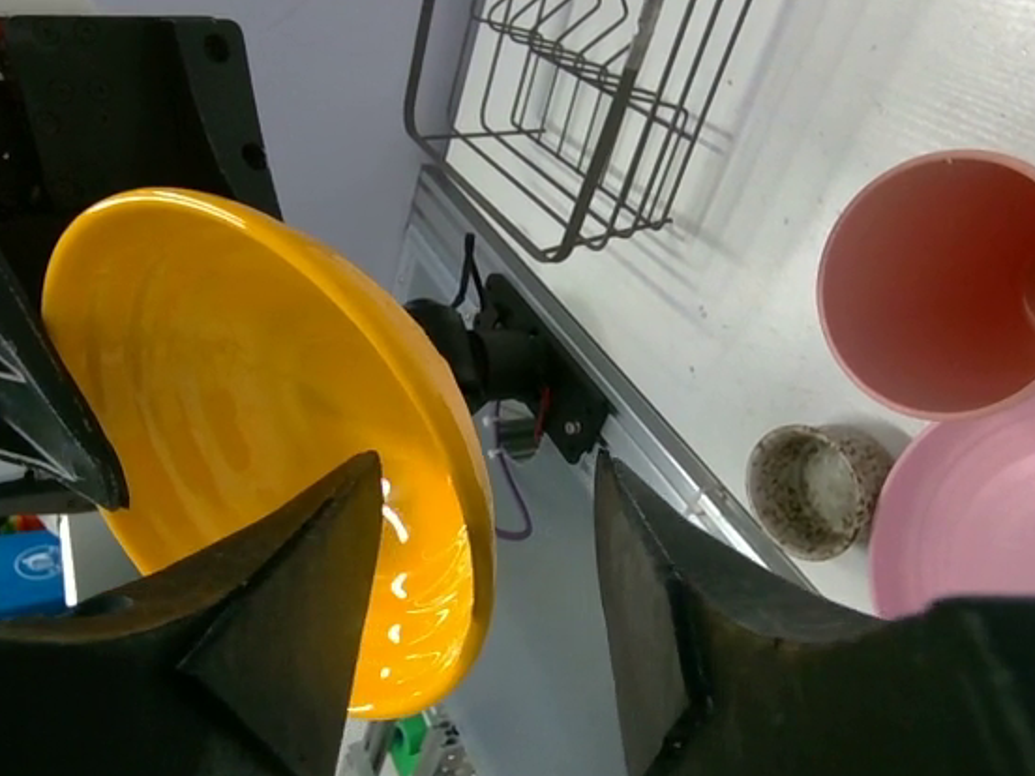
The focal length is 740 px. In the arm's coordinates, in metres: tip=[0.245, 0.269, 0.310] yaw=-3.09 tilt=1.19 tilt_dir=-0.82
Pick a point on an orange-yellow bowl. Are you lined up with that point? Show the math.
Orange-yellow bowl: at (237, 360)
Spot straight below the gripper: (952, 408)
Error right in the image ~ -0.069 m
Error up in the image ~ 0.020 m
Image right, in the arm's axes = (cos(yaw), sin(yaw)) = (cos(-3.09), sin(-3.09)) = (-0.999, -0.052)
Image up, in the arm's axes = (-sin(yaw), cos(yaw)) = (0.052, -0.999)
Move = error right * image right + error up * image up = -0.069 * (-0.999, -0.052) + 0.020 * (0.052, -0.999) = (0.070, -0.016) m
Target = tip + move = (0.245, 0.269) + (0.070, -0.016) = (0.315, 0.253) m
Distance to move = sqrt(0.070**2 + (-0.016)**2) = 0.072 m
Lined up (within 0.02 m)? 0.072 >= 0.02, so no
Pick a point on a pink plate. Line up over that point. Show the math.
Pink plate: at (987, 510)
Spot straight below the gripper: (952, 408)
Error right in the image ~ -0.044 m, after correcting for the viewing angle (in raw pixels, the point is right of the landing spot)
Error up in the image ~ -0.062 m
Image right, in the arm's axes = (cos(yaw), sin(yaw)) = (cos(-3.09), sin(-3.09)) = (-0.999, -0.052)
Image up, in the arm's axes = (-sin(yaw), cos(yaw)) = (0.052, -0.999)
Move = error right * image right + error up * image up = -0.044 * (-0.999, -0.052) + (-0.062) * (0.052, -0.999) = (0.041, 0.064) m
Target = tip + move = (0.245, 0.269) + (0.041, 0.064) = (0.286, 0.333) m
Distance to move = sqrt(0.041**2 + 0.064**2) = 0.076 m
Lined up already (within 0.02 m)? 0.076 >= 0.02, so no
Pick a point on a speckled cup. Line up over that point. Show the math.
Speckled cup: at (816, 478)
Spot straight below the gripper: (952, 408)
Error right in the image ~ -0.135 m
Error up in the image ~ -0.064 m
Image right, in the arm's axes = (cos(yaw), sin(yaw)) = (cos(-3.09), sin(-3.09)) = (-0.999, -0.052)
Image up, in the arm's axes = (-sin(yaw), cos(yaw)) = (0.052, -0.999)
Move = error right * image right + error up * image up = -0.135 * (-0.999, -0.052) + (-0.064) * (0.052, -0.999) = (0.132, 0.071) m
Target = tip + move = (0.245, 0.269) + (0.132, 0.071) = (0.377, 0.340) m
Distance to move = sqrt(0.132**2 + 0.071**2) = 0.150 m
Lined up already (within 0.02 m)? 0.150 >= 0.02, so no
